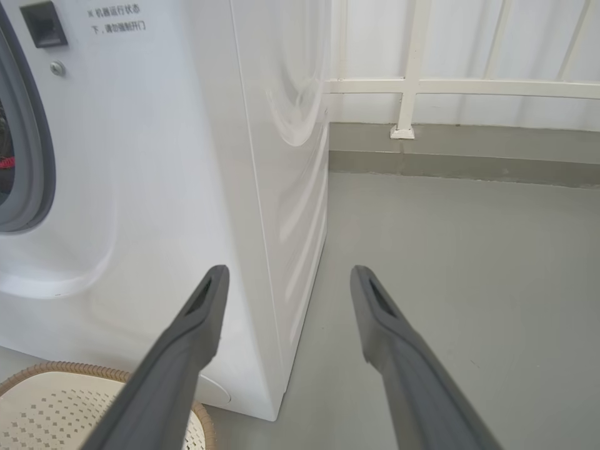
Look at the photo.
farther from viewpoint point x=389, y=122 vs the white railing seen at x=411, y=87 = Point x=389, y=122
direct distance point x=554, y=136–the white railing seen at x=411, y=87 = 51.0 centimetres
depth offset point x=489, y=383 relative to point x=409, y=338 = 39.0 centimetres
point x=505, y=220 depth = 81.5 centimetres
range point x=505, y=220 to point x=489, y=383 = 49.1 centimetres
